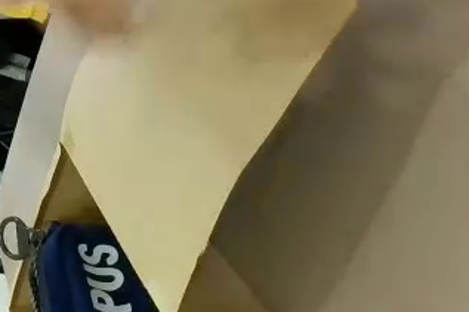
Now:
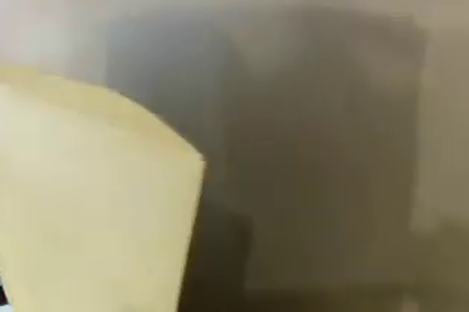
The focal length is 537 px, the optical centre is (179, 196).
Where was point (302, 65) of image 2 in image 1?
[391, 11]
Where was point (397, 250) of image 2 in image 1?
[414, 128]
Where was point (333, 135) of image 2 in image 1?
[396, 55]
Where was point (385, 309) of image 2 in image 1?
[393, 166]
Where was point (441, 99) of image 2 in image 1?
out of view
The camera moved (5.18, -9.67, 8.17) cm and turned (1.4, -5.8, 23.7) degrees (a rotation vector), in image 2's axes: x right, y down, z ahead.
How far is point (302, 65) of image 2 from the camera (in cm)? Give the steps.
Match in image 1: (391, 11)
Lens distortion: too large to triangulate
Depth: about 18.7 cm
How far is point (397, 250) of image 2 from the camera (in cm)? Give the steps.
Match in image 1: (414, 128)
Lens distortion: too large to triangulate
Depth: about 16.2 cm
